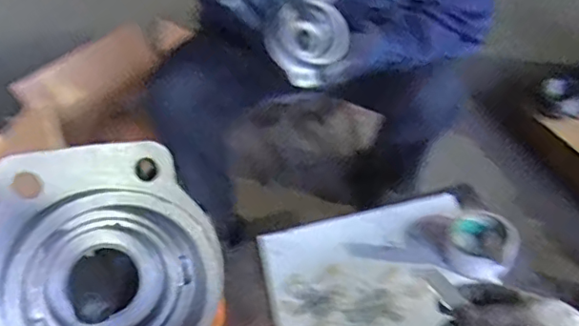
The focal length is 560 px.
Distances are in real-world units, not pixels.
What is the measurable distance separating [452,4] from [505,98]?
1.606 feet

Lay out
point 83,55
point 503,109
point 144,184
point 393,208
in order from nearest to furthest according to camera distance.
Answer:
1. point 144,184
2. point 393,208
3. point 503,109
4. point 83,55

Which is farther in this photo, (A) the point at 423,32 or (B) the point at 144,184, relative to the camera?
(A) the point at 423,32

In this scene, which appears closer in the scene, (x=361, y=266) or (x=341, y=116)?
(x=361, y=266)

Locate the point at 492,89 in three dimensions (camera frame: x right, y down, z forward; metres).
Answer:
(0.483, -0.176, 1.314)

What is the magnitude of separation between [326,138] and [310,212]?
199mm

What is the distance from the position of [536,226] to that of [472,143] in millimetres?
246

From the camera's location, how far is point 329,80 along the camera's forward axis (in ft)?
2.633

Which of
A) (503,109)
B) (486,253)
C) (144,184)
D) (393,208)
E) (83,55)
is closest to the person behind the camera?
(144,184)

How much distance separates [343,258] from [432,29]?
40.8 cm

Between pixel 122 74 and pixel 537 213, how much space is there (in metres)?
1.092

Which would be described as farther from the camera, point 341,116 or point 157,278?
point 341,116

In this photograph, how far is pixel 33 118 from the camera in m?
1.079

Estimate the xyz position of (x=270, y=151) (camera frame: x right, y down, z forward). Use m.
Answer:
(-0.046, -0.030, 1.515)

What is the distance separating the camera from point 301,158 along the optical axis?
1488mm

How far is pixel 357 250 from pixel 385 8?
1.254 feet

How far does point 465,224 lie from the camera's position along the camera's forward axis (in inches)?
31.05

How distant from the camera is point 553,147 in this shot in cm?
126.3

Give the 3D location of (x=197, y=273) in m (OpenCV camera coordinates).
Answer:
(-0.043, 0.053, 0.271)

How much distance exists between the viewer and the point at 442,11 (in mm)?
914

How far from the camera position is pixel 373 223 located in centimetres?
84.9

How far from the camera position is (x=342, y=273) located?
78.7 centimetres

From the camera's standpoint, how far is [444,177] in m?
1.365
